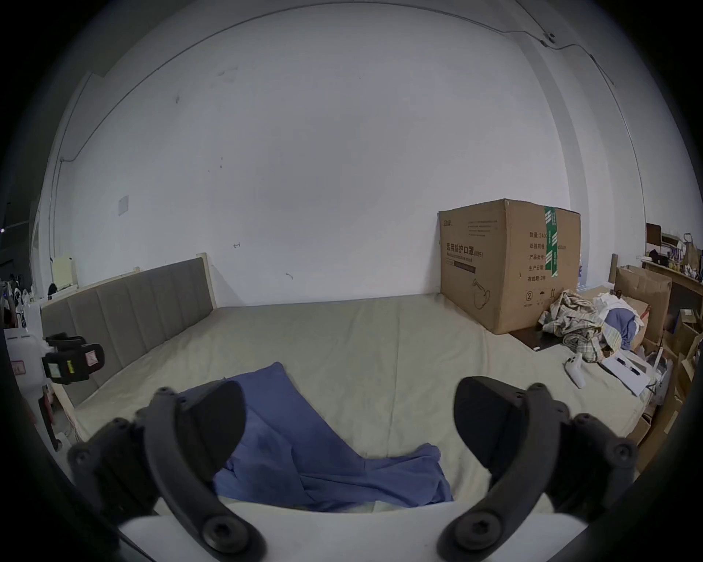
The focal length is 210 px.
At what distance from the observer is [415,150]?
1023 millimetres

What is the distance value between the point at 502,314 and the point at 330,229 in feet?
3.107

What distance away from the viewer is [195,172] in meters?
1.046

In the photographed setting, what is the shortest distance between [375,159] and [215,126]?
114.8 centimetres

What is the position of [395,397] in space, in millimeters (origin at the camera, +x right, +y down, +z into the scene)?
(103, 275, 436)

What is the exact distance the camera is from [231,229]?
1.144 meters

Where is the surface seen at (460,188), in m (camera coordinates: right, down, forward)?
(0.662, -0.565, 1.070)

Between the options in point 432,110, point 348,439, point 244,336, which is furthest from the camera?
point 432,110

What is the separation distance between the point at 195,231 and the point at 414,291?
1504mm

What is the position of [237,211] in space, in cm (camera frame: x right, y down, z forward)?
(-70.8, -43.2, 111.8)

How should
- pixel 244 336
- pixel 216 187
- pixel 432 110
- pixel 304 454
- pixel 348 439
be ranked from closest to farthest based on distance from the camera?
pixel 304 454
pixel 348 439
pixel 244 336
pixel 432 110
pixel 216 187

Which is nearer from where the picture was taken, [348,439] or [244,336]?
[348,439]

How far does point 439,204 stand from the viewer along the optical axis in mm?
1105

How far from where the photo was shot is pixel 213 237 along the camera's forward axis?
1151 mm

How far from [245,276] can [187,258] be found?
0.515m

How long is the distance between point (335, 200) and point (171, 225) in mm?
1245

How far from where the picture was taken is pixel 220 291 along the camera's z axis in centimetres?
123.0

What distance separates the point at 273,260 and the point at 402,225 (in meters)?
0.787

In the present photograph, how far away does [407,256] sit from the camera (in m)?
1.184

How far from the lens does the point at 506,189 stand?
3.437ft

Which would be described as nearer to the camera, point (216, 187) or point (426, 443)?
point (426, 443)

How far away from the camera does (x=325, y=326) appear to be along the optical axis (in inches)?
34.27
